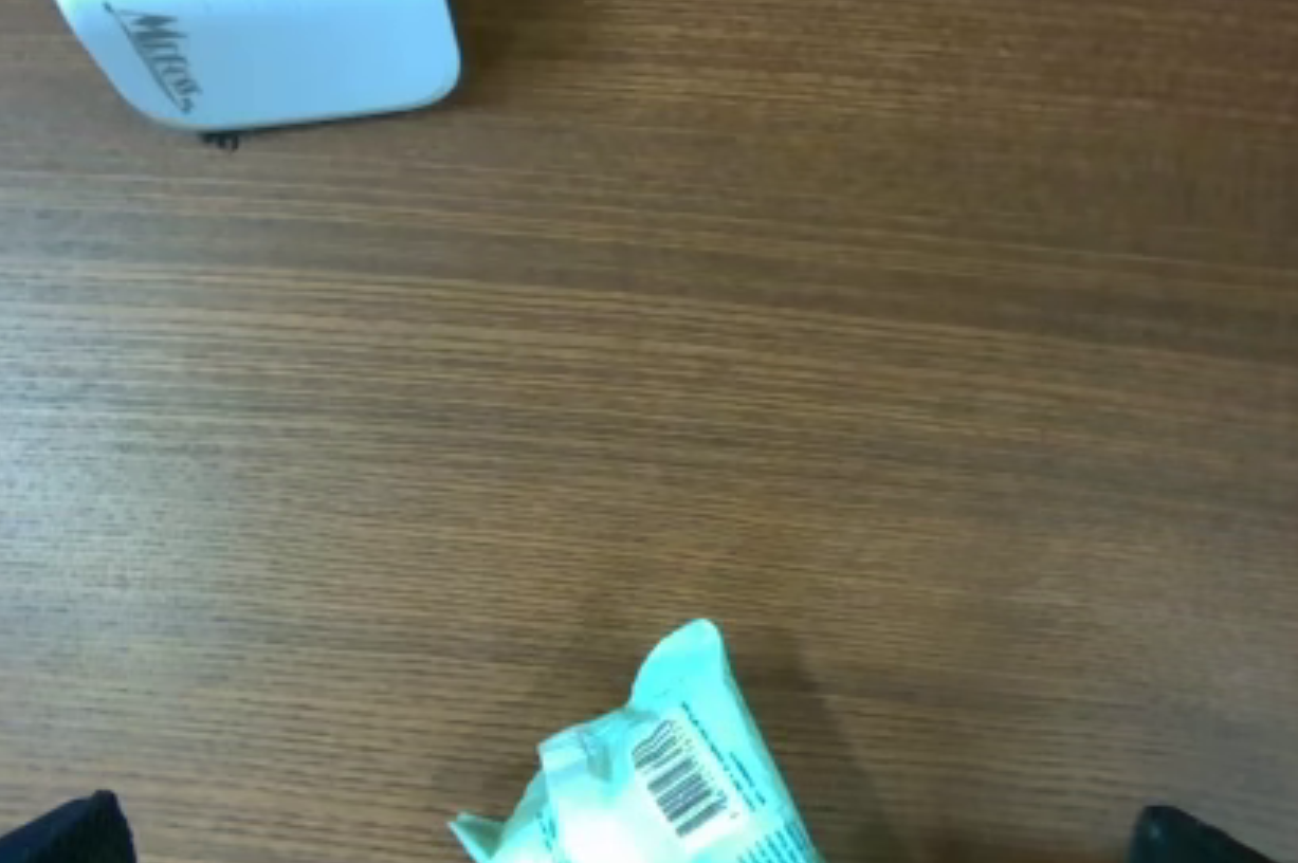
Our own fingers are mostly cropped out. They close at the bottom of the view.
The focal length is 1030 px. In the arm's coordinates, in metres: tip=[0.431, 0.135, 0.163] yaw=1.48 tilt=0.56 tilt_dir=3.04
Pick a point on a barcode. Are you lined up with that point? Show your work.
Barcode: at (674, 775)
Spot straight below the gripper: (622, 709)
Gap right in the picture ≈ 0.011 m
Gap up in the picture ≈ -0.012 m
Picture right, in the arm's axes = (cos(yaw), sin(yaw)) = (cos(1.48), sin(1.48)) = (0.091, 0.996)
Picture up, in the arm's axes = (-sin(yaw), cos(yaw)) = (-0.996, 0.091)
Move = gap right * picture right + gap up * picture up = 0.011 * (0.091, 0.996) + (-0.012) * (-0.996, 0.091) = (0.013, 0.010) m
New position = tip + move = (0.431, 0.135) + (0.013, 0.010) = (0.444, 0.145) m
Length of the move = sqrt(0.013^2 + 0.010^2) = 0.016 m
Lined up (within 0.02 m)? 0.016 < 0.02, so yes
